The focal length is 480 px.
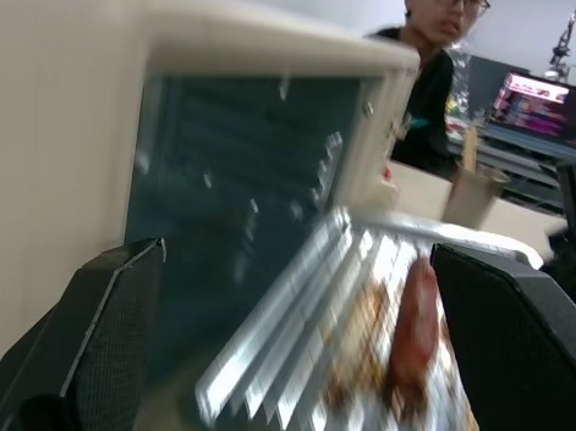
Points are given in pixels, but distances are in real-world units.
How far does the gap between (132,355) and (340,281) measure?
260mm

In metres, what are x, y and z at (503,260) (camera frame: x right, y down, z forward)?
(0.038, 0.008, 0.086)

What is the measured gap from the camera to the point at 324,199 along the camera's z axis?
413 mm

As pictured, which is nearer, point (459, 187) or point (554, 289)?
point (554, 289)

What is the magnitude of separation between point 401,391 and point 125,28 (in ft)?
0.681

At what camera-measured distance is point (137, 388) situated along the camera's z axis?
8.1 cm

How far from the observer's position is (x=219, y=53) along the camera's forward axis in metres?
0.127

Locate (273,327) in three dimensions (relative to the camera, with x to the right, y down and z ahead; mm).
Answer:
(-8, 58, 247)

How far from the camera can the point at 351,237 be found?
395 millimetres

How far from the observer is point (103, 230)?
0.113 meters

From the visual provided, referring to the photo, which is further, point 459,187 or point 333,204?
point 459,187

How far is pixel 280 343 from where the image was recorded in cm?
23.9

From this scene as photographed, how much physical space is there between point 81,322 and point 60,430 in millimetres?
14

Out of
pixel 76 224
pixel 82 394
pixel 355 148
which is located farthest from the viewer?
pixel 355 148

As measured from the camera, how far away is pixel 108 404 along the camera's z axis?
6.7 cm

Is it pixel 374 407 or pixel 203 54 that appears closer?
pixel 203 54

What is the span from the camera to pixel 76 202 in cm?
11.2

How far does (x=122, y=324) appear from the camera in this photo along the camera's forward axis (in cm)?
7.3

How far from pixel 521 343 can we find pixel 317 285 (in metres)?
0.245

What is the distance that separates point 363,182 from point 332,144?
49 millimetres

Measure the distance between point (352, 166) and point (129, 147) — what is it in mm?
310

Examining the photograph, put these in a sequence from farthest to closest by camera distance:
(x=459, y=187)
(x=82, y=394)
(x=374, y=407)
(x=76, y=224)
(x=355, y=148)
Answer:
1. (x=459, y=187)
2. (x=355, y=148)
3. (x=374, y=407)
4. (x=76, y=224)
5. (x=82, y=394)

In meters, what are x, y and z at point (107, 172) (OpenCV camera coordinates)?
(-0.042, -0.010, 0.110)
